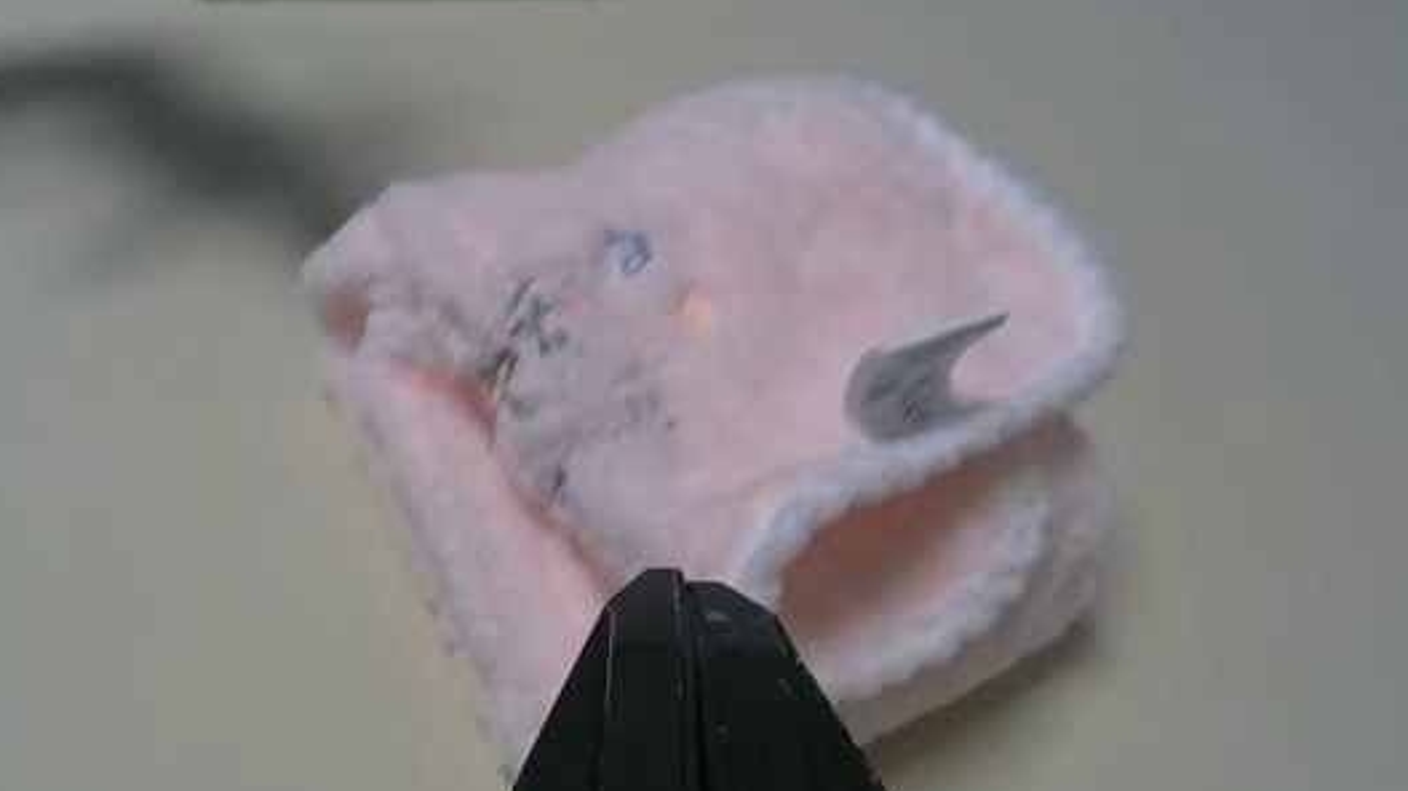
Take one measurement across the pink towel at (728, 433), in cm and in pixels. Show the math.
Actual span ≈ 14.8 cm
Edge pixels: (410, 530), (1118, 315)
Apparent span = sqrt((1118 - 410)^2 + (530 - 315)^2) = 740 px
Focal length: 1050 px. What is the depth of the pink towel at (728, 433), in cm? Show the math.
Distance from the camera = focal length * actual span / apparent span = 1050 * 14.8 / 740 = 21.0 cm
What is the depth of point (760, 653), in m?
0.100
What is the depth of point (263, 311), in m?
0.275
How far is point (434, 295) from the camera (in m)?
0.216
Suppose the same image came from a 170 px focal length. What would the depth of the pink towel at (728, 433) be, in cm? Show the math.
Distance from the camera = focal length * actual span / apparent span = 170 * 14.8 / 740 = 3.4 cm
